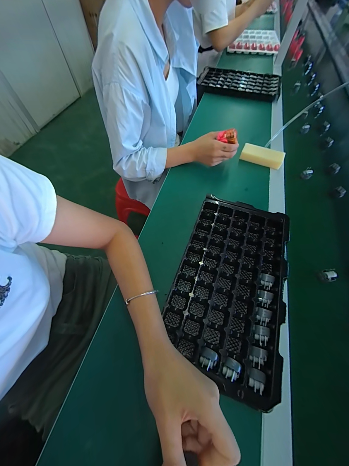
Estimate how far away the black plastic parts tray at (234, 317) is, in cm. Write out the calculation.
Endpoints: (232, 202), (223, 394)
Physical span ≈ 39.2 cm
Span in pixels = √((232 - 223)² + (394 - 202)²) = 192 px
Focal length ≈ 170 px
Depth = focal length · physical span / span in pixels = 170 · 39.2 / 192 = 34.7 cm
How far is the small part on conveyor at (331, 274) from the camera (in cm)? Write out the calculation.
Endpoints: (322, 275), (338, 275)
Physical span ≈ 3.4 cm
Span in pixels = 338 - 322 = 16 px
Depth = focal length · physical span / span in pixels = 170 · 3.4 / 16 = 36.1 cm
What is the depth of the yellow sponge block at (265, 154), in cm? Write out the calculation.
Endpoints: (241, 150), (283, 162)
Physical span ≈ 13.5 cm
Span in pixels = √((283 - 241)² + (162 - 150)²) = 44 px
Depth = focal length · physical span / span in pixels = 170 · 13.5 / 44 = 52.2 cm
